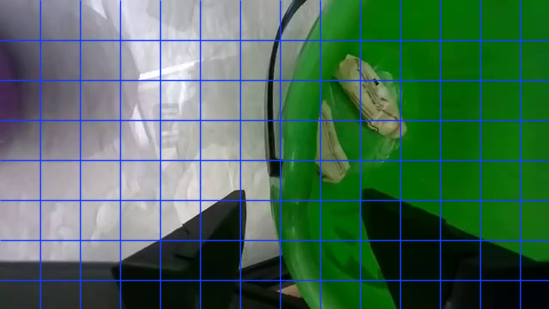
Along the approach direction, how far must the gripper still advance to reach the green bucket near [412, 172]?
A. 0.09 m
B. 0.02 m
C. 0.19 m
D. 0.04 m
A.
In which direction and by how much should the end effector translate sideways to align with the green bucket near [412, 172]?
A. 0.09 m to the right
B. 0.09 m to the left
A.
